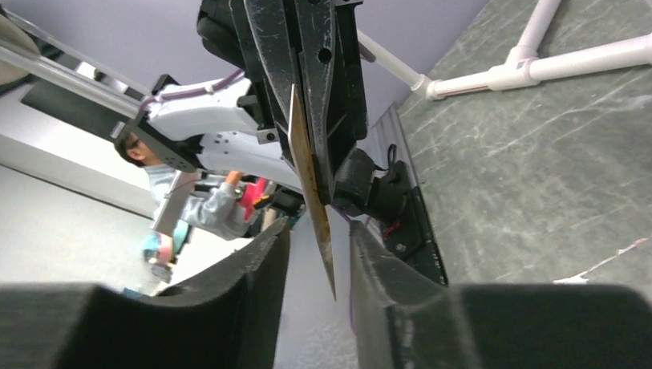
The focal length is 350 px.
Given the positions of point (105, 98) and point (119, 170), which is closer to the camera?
point (105, 98)

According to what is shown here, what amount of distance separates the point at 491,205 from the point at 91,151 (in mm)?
3388

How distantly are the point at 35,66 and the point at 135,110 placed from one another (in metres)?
0.155

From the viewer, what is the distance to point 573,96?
37.6cm

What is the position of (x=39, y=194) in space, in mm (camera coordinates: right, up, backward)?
(-2348, -82, -2864)

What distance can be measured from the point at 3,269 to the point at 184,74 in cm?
280.2

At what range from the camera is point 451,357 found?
1.28 inches

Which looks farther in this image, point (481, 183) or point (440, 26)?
point (440, 26)

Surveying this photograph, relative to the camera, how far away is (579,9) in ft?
1.374

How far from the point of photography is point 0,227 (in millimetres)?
2620

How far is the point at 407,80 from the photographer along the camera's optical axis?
608 mm

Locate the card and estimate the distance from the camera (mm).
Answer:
[310,180], 172 mm

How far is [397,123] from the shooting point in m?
0.723

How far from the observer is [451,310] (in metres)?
0.033

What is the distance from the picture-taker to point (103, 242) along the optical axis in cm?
290.8

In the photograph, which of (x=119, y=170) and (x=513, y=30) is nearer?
(x=513, y=30)

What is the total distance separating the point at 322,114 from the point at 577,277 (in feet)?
0.904

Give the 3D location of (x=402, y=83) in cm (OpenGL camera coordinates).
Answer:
(16.3, 21.5, -73.9)
